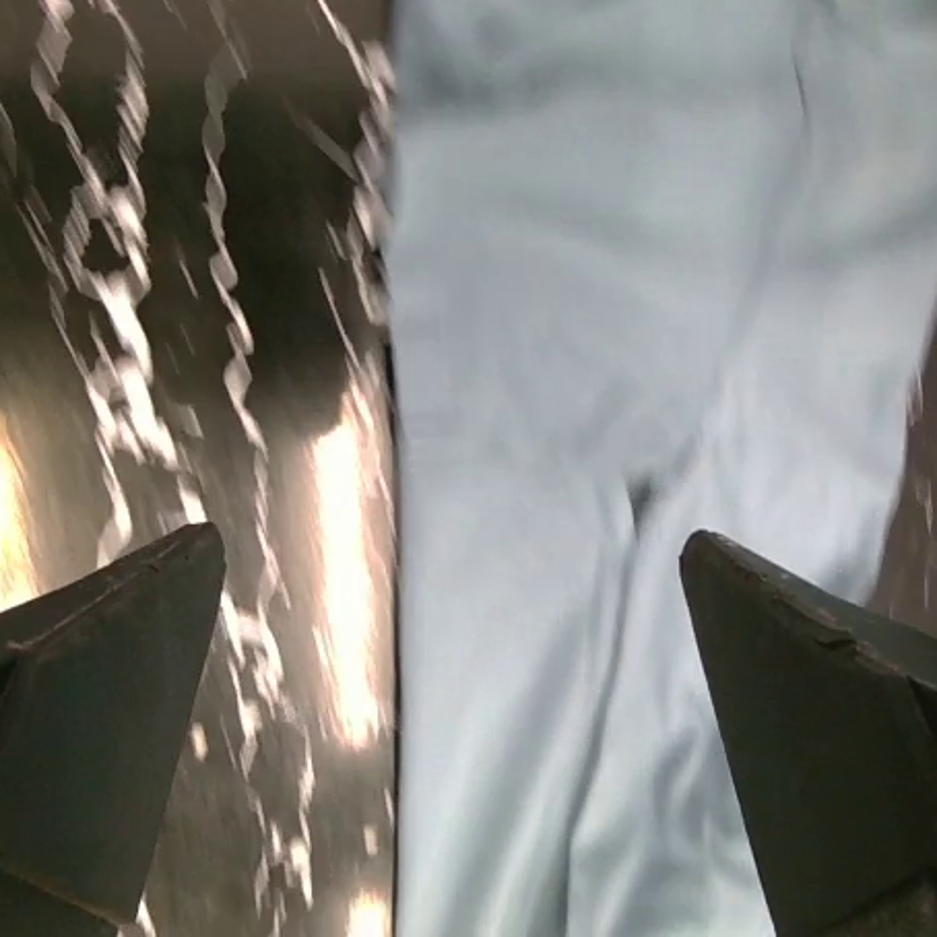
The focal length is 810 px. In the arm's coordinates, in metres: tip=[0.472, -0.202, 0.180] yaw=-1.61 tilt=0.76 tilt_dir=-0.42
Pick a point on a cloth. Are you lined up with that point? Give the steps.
Cloth: pixel (682, 192)
Where the gripper would land if it went straight down: (310, 428)
Gap right in the picture ≈ 0.155 m
Gap up in the picture ≈ 0.094 m
Picture right, in the arm's axes = (cos(yaw), sin(yaw)) = (cos(-1.61), sin(-1.61)) = (-0.039, -0.999)
Picture up, in the arm's axes = (-sin(yaw), cos(yaw)) = (0.999, -0.039)
Move = gap right × picture right + gap up × picture up = 0.155 × (-0.039, -0.999) + 0.094 × (0.999, -0.039) = (0.088, -0.159) m
Target = tip + move = (0.472, -0.202) + (0.088, -0.159) = (0.560, -0.361) m
Length of the move = √(0.088² + (-0.159)²) = 0.182 m
Lined up (within 0.02 m)? 0.182 ≥ 0.02, so no
